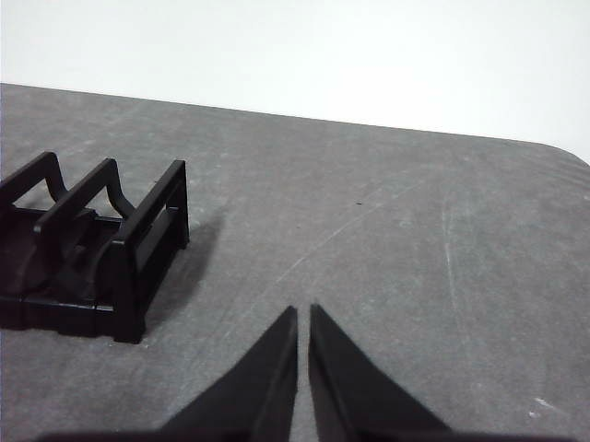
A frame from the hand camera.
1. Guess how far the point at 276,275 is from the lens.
13.4 in
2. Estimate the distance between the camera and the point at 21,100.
24.7 in
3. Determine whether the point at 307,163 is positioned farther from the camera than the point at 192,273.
yes
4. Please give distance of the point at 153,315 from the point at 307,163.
12.3 in
